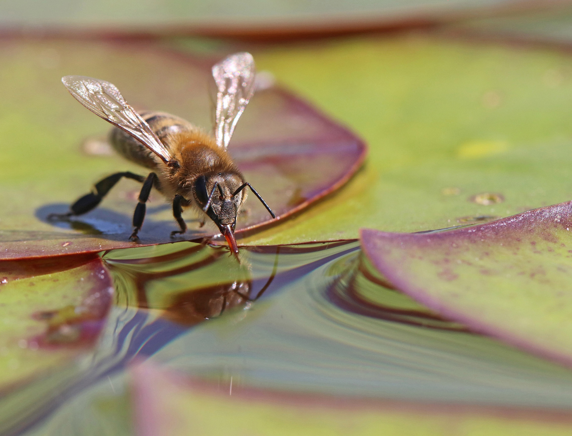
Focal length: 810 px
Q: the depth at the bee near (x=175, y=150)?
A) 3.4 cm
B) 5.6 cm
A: B
